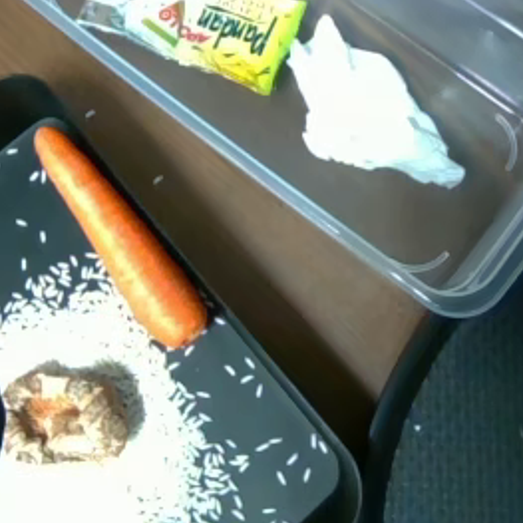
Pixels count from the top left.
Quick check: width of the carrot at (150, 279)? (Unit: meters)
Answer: 0.027 meters
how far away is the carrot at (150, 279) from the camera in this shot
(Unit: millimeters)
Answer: 311 millimeters
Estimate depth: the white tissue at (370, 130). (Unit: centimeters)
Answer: 31.5 centimeters
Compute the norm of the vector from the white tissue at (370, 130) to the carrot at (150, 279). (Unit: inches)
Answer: 5.1 inches
